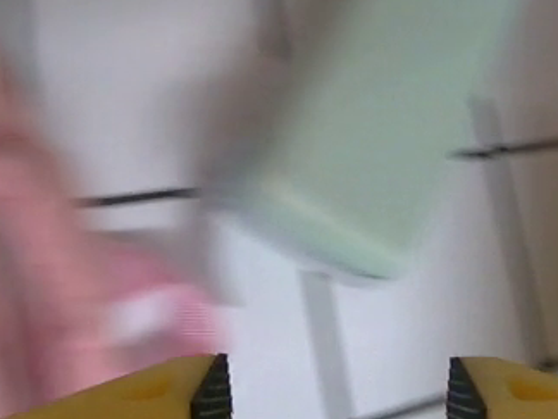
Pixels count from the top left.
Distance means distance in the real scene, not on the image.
Q1. Please estimate how far pixel column 245, row 52 lies from pixel column 133, row 33. A rough figure will do.
A1. ~2 inches

Q2. Which one is more distant from the lens: pixel column 245, row 52 or pixel column 546, row 135?
A2. Pixel column 546, row 135

Q3. For this image, determine the depth of pixel column 133, row 33. A rough figure will do.
A3. ~10 inches

Q4. How much distance separates the camera from pixel column 412, row 306? A rough figure will do.
A4. ~11 inches

Q5. Which is closer: pixel column 557, row 319, pixel column 223, row 406?
A5. Pixel column 223, row 406

Q6. What distance separates pixel column 64, row 9 from the camera? A rough figure will do.
A6. ~10 inches

